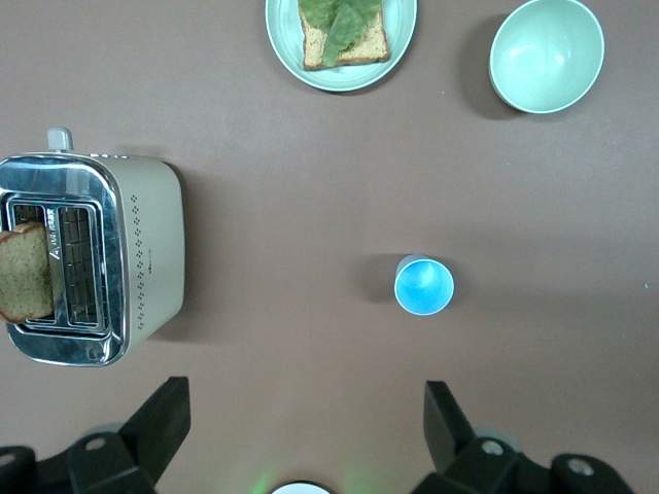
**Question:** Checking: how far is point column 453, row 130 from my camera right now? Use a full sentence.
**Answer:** Seen from the camera, point column 453, row 130 lies at a depth of 56.4 centimeters.

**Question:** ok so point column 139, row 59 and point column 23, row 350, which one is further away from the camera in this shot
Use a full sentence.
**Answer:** Checking point column 139, row 59 against point column 23, row 350, the farther from the camera turns out to be point column 139, row 59.

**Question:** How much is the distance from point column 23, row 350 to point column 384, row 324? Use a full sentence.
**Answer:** The real-world distance between point column 23, row 350 and point column 384, row 324 is approximately 48.1 centimeters.

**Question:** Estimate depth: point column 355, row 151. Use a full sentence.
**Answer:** The distance between the camera and point column 355, row 151 comes out to 57.9 centimeters.

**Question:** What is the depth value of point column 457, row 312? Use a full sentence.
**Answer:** Point column 457, row 312 sits 61.7 centimeters from the camera.

